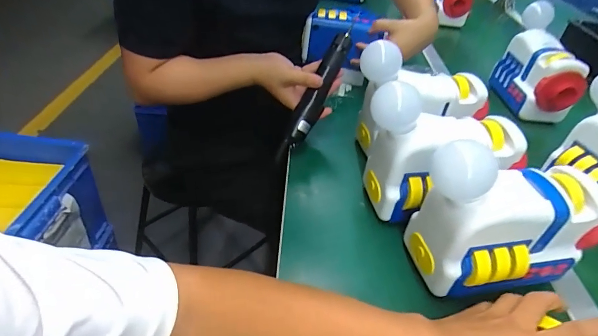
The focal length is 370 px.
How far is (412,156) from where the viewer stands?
0.458 metres

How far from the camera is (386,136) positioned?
49.6 centimetres

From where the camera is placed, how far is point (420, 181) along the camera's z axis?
481 mm

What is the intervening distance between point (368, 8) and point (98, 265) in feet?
3.961

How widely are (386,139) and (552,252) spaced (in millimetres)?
232

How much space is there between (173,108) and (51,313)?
3.557 feet

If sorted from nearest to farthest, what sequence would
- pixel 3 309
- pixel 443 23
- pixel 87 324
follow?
pixel 3 309
pixel 87 324
pixel 443 23

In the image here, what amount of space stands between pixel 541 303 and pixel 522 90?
0.555m

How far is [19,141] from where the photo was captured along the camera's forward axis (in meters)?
0.830

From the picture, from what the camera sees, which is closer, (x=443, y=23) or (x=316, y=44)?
(x=316, y=44)

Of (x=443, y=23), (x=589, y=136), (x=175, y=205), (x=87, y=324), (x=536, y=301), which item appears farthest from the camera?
(x=443, y=23)

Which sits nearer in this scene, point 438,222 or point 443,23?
point 438,222

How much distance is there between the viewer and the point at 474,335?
1.094 feet

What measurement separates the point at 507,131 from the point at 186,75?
499mm

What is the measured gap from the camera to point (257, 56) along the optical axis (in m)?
0.638

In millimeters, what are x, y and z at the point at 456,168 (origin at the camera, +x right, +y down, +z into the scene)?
(145, 0, 338)

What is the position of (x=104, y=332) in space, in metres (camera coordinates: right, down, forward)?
(-0.140, 0.118, 0.262)

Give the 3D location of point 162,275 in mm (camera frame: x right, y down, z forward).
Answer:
(-118, 93, 315)

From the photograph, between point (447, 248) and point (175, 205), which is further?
point (175, 205)

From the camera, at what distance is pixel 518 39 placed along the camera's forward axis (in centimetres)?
81.6

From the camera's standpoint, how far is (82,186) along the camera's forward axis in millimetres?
835

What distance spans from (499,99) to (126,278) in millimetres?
853

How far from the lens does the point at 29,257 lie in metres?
0.256
